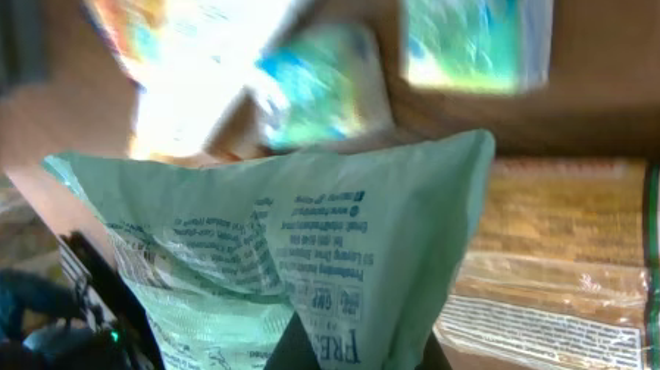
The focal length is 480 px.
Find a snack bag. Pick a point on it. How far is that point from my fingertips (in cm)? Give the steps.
Where the fingertips would meet: at (356, 320), depth ~ 9.5 cm
Snack bag: at (321, 94), depth ~ 22.8 cm
Ahead = object depth - fingertip depth = 22.8 - 9.5 = 13.3 cm
Right of the fingertips ~ -1.7 cm
Down from the fingertips ~ -5.9 cm
Straight-line distance = sqrt(ahead**2 + right**2 + down**2) = sqrt(13.3**2 + (-1.7)**2 + (-5.9)**2) = 14.6 cm
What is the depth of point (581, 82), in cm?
17.9
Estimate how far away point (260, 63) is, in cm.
25.9
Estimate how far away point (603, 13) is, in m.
0.169
